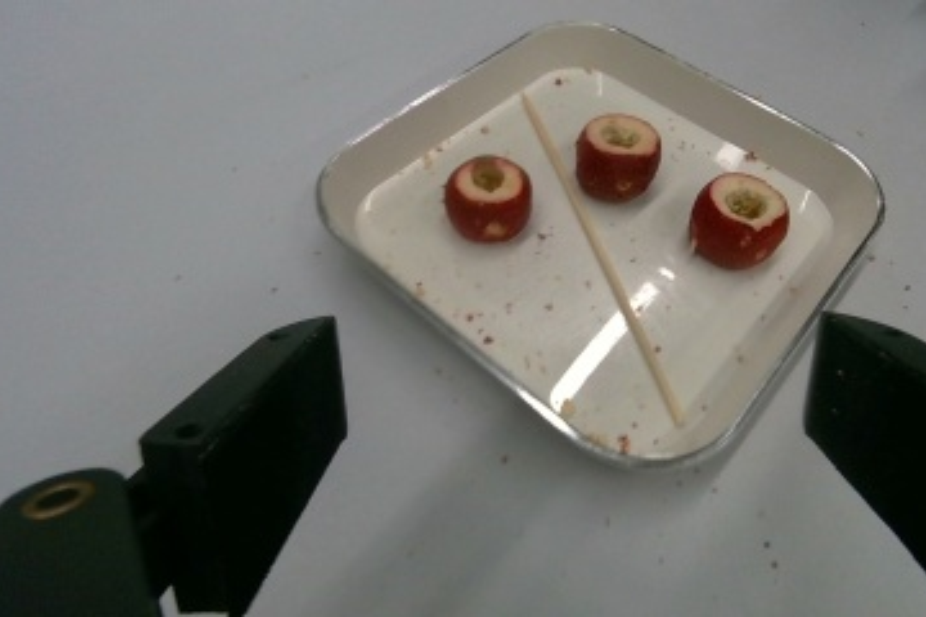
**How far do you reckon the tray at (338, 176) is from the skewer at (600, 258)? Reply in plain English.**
I get 9.2 cm.

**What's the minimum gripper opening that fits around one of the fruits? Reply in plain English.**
That'd be about 2.7 cm.

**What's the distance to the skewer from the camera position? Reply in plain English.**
About 18.7 cm from the camera.

